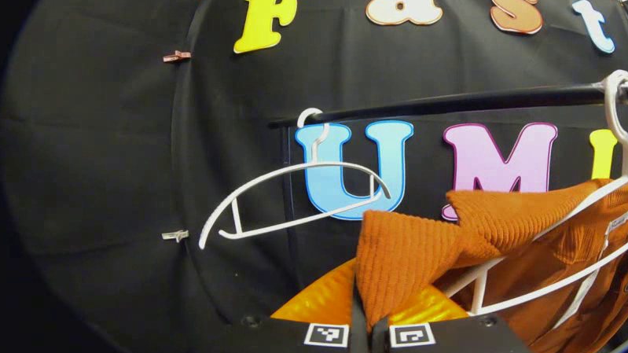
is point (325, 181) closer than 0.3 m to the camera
no
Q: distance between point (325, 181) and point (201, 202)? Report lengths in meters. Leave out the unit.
0.455
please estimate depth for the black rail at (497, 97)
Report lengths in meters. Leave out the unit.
0.149
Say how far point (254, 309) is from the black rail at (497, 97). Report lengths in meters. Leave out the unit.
1.075
